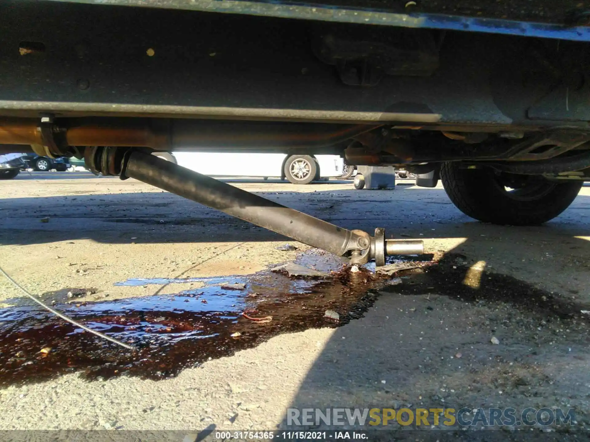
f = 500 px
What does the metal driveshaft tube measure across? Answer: about 0.07 m
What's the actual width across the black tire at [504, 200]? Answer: about 0.23 m
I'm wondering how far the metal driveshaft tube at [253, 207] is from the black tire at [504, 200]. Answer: about 1.45 m
